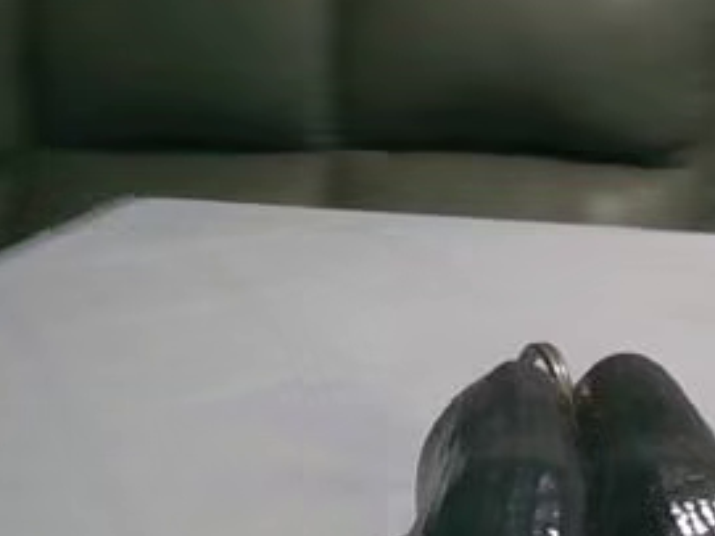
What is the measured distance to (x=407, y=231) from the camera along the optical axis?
849 mm

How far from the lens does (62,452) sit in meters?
0.38

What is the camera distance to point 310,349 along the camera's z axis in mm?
480

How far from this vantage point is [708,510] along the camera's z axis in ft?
0.21

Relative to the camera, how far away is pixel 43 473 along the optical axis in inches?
14.45

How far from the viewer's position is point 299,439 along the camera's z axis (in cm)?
38.7

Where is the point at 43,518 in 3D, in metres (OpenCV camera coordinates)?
(-0.096, 0.078, 0.337)

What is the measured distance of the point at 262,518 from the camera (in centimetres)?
33.3

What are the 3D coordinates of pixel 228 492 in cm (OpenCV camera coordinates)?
(-4.2, 7.3, 35.1)

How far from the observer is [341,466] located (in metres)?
0.37

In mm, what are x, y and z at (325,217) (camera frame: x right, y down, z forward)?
(-24, -39, 874)

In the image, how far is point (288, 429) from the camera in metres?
0.40
